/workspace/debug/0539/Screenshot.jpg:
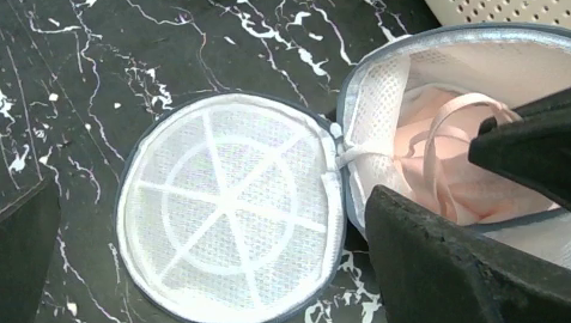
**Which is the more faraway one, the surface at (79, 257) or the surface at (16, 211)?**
It's the surface at (79, 257).

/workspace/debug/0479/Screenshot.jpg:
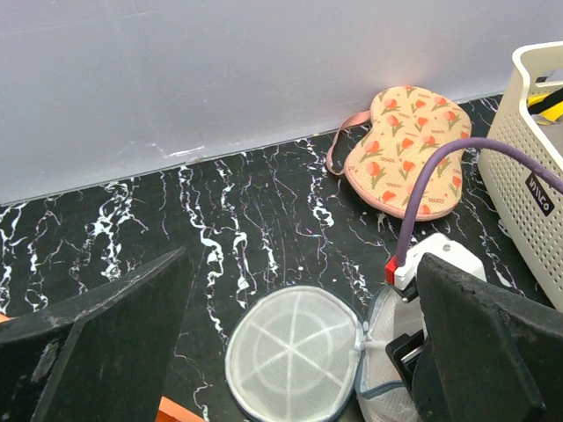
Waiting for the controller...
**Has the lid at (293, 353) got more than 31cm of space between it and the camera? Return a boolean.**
True

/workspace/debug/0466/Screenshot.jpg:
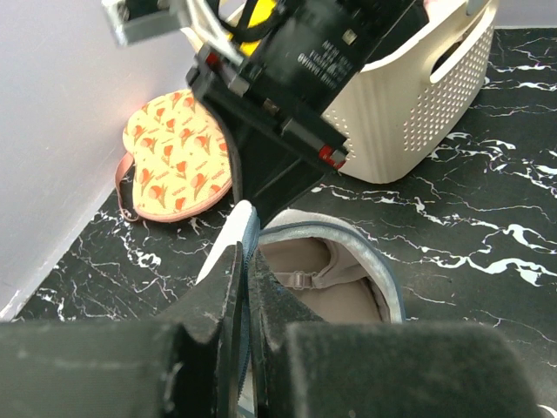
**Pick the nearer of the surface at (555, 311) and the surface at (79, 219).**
Looks like the surface at (555, 311).

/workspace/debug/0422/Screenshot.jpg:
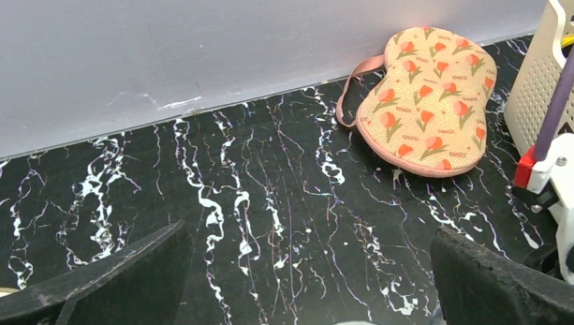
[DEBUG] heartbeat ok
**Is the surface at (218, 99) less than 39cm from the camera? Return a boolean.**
False

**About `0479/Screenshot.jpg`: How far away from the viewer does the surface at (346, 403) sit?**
Its depth is about 39.7cm.

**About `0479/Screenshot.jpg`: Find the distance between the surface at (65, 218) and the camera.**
It's about 60.0cm away.

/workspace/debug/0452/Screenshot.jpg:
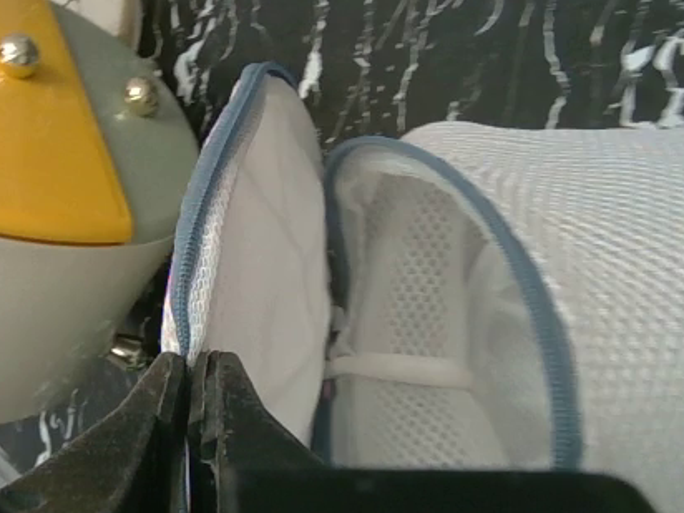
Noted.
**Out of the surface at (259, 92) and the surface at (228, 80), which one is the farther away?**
That would be the surface at (228, 80).

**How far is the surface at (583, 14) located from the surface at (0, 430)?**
Around 62.5cm.

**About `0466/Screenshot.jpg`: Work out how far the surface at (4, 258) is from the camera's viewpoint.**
Around 56.7cm.

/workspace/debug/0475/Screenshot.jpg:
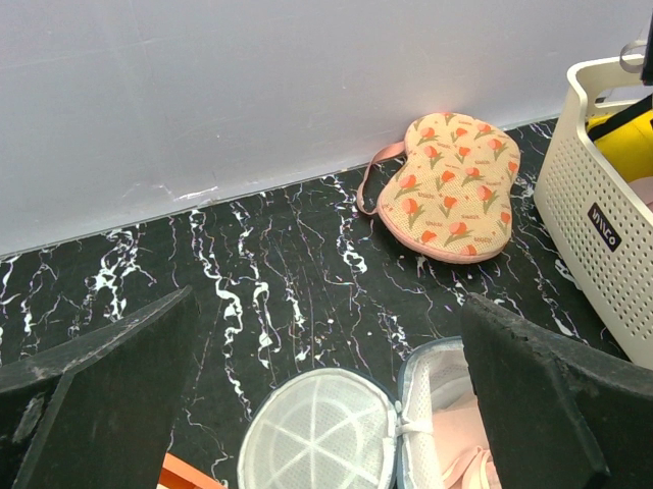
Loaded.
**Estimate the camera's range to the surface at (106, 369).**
Roughly 9.2cm.

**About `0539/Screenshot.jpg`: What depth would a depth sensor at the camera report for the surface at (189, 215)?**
The depth is 33.7cm.

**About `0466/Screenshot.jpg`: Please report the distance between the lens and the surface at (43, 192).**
Roughly 59.5cm.

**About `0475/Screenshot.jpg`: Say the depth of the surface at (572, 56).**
Estimated at 74.0cm.

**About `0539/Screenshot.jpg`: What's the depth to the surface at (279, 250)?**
About 33.9cm.

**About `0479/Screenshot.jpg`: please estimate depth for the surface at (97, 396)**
It's about 8.8cm away.

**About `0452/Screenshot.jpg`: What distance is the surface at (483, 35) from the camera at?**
The surface at (483, 35) sits about 33.2cm away.

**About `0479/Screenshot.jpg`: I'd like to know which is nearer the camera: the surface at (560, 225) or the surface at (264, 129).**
Looks like the surface at (560, 225).

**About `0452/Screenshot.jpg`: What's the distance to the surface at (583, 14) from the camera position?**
Maybe 30.2cm.

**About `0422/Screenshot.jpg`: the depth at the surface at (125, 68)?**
Roughly 59.4cm from the viewpoint.

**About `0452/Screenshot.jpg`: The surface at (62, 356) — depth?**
That's 39.1cm.

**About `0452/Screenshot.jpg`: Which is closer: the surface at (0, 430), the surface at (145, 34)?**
Looks like the surface at (145, 34).

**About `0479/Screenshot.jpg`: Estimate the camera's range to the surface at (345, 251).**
Maybe 53.1cm.

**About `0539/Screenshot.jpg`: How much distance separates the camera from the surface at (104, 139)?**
It's 36.7cm away.

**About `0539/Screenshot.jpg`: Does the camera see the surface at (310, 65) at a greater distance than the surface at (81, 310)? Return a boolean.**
True

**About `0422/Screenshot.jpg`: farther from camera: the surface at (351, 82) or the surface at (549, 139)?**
Looks like the surface at (351, 82).

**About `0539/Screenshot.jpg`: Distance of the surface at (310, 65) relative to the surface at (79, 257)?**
Around 22.4cm.

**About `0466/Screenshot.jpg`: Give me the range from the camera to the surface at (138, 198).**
Roughly 56.5cm.

